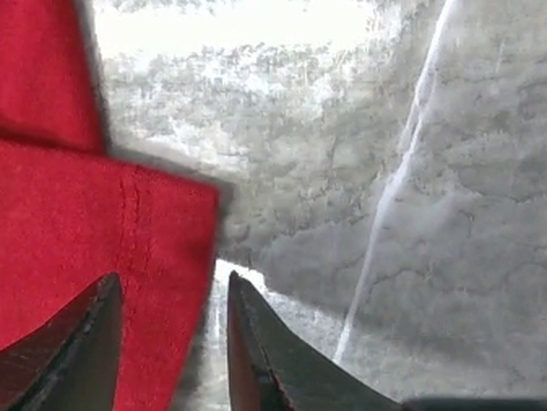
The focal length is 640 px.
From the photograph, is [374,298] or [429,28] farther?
[374,298]

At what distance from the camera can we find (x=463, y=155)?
0.132m

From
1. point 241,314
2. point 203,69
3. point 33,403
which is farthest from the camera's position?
point 203,69

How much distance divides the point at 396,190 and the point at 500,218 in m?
0.021

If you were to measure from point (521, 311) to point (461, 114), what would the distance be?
43 millimetres

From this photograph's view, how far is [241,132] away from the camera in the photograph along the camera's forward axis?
14.7 centimetres

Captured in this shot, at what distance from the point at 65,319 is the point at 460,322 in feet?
0.274

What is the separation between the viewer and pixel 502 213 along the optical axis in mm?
133

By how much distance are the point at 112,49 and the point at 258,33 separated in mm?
38

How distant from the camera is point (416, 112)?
13.3cm

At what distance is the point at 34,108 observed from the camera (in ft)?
0.521

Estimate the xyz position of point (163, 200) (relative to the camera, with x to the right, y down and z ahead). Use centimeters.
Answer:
(-2.7, -0.1, 15.6)

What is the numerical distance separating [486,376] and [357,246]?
0.039 meters

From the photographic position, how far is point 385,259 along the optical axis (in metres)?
0.144

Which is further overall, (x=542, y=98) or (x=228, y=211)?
(x=228, y=211)

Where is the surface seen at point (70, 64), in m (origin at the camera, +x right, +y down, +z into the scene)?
(-0.050, -0.035, 0.152)

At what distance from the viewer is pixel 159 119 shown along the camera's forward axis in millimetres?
153

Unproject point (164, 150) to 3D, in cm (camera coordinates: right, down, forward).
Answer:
(-2.7, -1.4, 15.5)

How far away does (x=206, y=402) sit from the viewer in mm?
174

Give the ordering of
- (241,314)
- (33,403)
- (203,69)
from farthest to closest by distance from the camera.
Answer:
(203,69), (241,314), (33,403)

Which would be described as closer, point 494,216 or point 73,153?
point 494,216

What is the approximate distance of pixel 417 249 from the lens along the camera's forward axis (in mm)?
141

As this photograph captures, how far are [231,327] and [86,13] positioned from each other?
84mm
